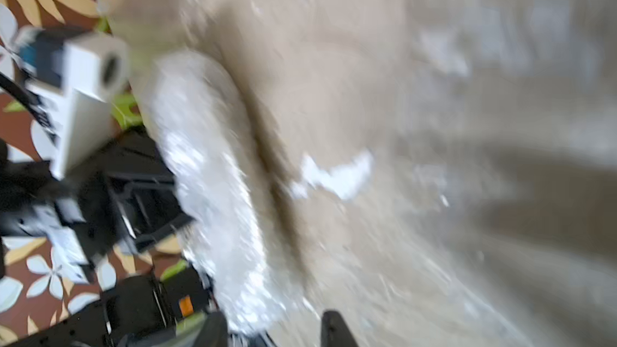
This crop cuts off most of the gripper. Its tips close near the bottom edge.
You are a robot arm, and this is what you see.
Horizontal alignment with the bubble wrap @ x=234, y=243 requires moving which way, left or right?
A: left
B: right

A

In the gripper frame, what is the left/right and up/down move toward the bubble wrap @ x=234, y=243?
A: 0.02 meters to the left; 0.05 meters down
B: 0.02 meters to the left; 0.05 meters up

A

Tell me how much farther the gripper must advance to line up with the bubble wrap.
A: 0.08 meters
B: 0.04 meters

A

